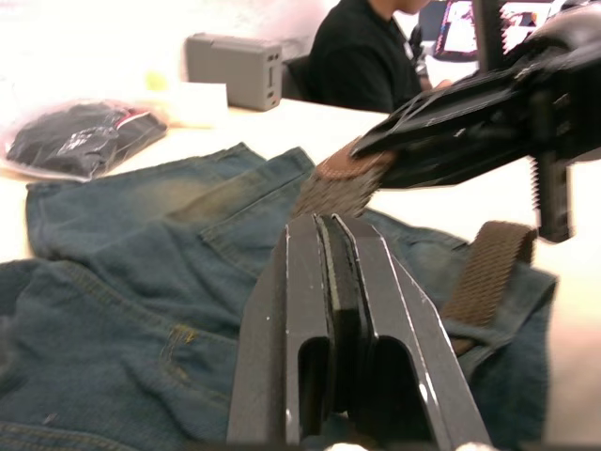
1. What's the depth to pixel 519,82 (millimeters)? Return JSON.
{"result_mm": 146}
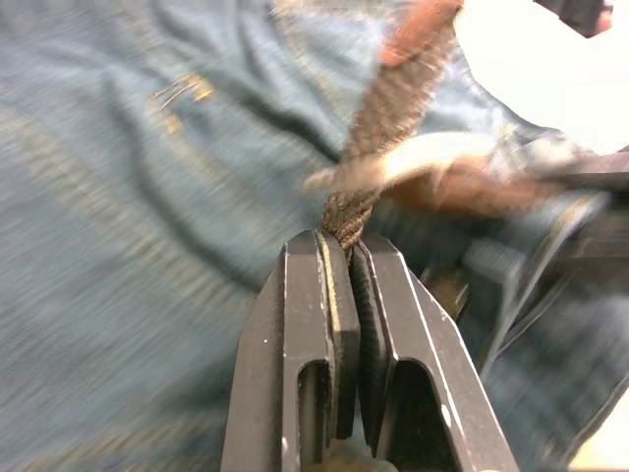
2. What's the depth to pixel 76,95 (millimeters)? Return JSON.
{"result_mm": 169}
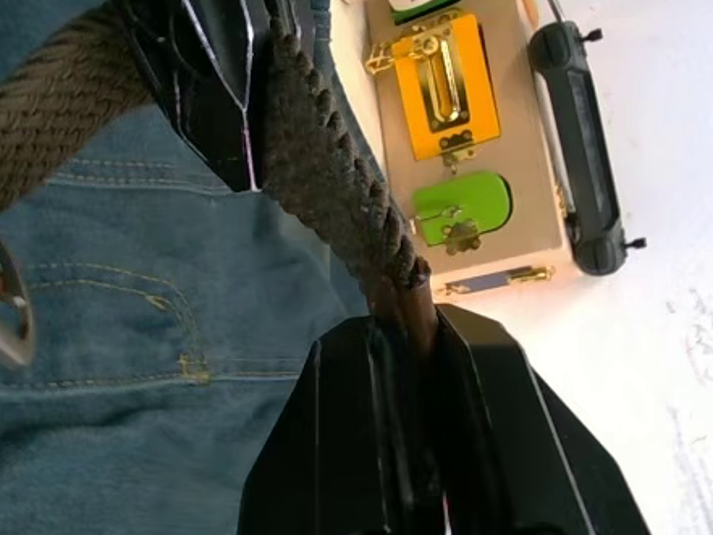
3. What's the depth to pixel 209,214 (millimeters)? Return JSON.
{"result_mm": 300}
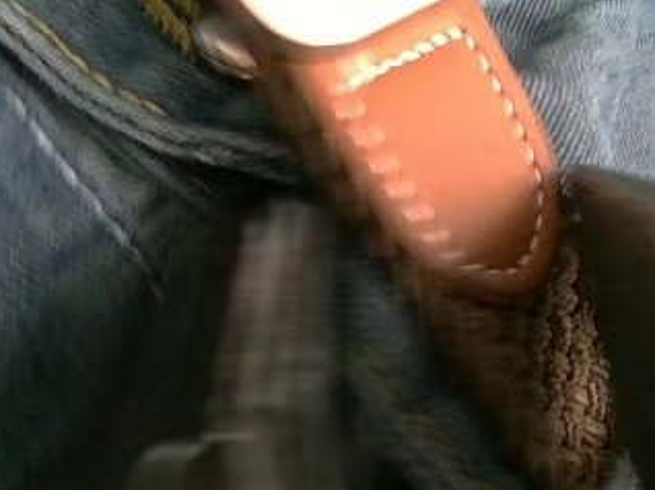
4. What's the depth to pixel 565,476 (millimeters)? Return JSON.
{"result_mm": 89}
